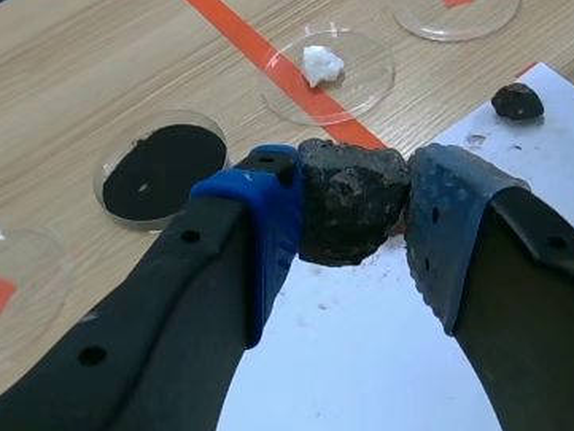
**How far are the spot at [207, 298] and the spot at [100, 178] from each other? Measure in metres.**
About 0.328 m apart.

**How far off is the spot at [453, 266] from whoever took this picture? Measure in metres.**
Depth: 0.125 m.

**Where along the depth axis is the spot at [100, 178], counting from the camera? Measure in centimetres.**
It's 40.7 cm away.

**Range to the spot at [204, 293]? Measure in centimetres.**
9.7 cm from the camera.

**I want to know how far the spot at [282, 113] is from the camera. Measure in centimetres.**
Roughly 40.8 cm from the viewpoint.

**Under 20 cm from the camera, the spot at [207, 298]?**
Yep

